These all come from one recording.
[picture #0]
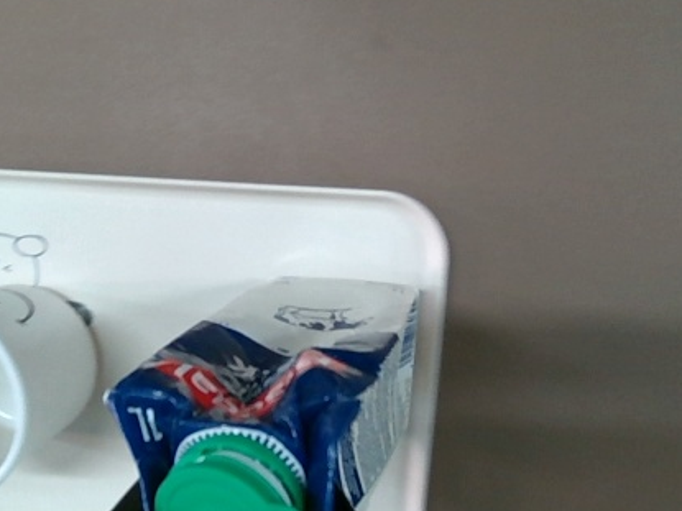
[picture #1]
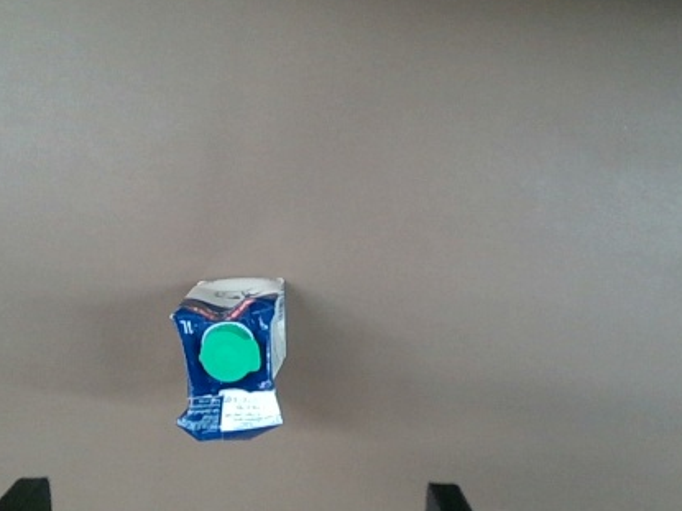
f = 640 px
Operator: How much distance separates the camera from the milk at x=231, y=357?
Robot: I'd say 14.2 in.
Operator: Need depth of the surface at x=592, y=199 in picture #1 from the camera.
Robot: The camera is 22.6 in from the surface at x=592, y=199 in picture #1.
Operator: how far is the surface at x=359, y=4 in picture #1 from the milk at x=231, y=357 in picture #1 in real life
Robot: Roughly 13.4 in.
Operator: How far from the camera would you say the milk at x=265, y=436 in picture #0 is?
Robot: It's roughly 4.6 in from the lens.
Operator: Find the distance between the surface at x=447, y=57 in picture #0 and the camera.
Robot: The depth is 12.8 in.
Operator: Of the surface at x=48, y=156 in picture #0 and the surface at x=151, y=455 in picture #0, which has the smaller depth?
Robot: Pretty sure it's the surface at x=151, y=455 in picture #0.
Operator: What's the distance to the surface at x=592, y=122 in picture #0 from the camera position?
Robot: About 12.8 in from the camera.
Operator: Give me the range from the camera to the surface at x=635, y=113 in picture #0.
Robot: Estimated at 12.8 in.
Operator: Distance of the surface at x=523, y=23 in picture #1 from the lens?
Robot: About 22.1 in from the camera.
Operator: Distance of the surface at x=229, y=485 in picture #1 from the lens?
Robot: Estimated at 22.0 in.
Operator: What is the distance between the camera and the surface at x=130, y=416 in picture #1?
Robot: 21.6 in or so.
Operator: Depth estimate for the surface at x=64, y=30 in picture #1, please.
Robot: Approximately 20.7 in.
